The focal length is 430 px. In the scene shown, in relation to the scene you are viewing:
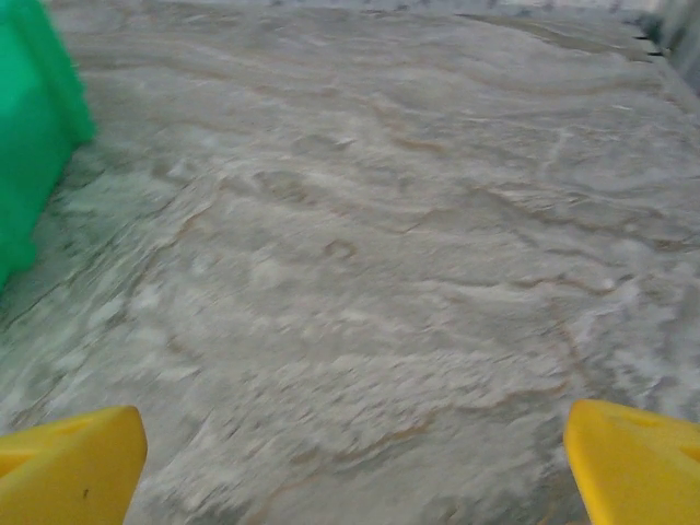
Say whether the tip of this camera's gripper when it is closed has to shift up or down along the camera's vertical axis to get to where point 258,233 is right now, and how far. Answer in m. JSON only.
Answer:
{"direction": "up", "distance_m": 0.050}

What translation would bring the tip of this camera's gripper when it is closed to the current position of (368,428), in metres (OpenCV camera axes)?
(0.005, 0.023, 0.058)

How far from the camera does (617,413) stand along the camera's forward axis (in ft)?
0.265

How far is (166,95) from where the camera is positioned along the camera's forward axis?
27.4cm

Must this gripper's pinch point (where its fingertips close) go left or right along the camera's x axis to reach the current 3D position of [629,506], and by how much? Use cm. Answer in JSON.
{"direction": "right", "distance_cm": 4.8}

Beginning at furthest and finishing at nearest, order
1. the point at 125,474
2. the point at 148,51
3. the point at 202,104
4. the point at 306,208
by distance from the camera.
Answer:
the point at 148,51
the point at 202,104
the point at 306,208
the point at 125,474

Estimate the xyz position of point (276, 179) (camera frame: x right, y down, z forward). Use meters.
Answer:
(-0.040, -0.044, 0.229)

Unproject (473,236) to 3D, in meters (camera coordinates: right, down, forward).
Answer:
(0.059, -0.013, 0.208)

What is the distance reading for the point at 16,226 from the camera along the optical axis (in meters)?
0.178

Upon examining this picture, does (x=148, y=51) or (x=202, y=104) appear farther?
(x=148, y=51)

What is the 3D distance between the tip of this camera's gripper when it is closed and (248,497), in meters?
0.069

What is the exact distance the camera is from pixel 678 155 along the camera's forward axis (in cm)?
25.3

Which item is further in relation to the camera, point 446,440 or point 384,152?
point 384,152

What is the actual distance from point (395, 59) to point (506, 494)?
283 millimetres

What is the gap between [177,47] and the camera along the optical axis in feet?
1.022

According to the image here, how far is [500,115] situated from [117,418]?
0.875 feet

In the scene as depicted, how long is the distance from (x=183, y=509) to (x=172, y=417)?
0.101ft

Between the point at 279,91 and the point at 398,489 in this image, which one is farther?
the point at 279,91

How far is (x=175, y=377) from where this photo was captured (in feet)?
0.527

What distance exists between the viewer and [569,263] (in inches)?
7.88

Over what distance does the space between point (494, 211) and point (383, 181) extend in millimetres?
60

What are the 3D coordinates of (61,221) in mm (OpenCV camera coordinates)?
(-141, -20, 206)

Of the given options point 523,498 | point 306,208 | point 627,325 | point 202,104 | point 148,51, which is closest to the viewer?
point 523,498

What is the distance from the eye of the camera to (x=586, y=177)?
238 millimetres

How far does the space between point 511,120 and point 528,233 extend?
0.096 metres

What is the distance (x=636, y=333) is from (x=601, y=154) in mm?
122

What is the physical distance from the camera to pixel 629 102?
287 mm
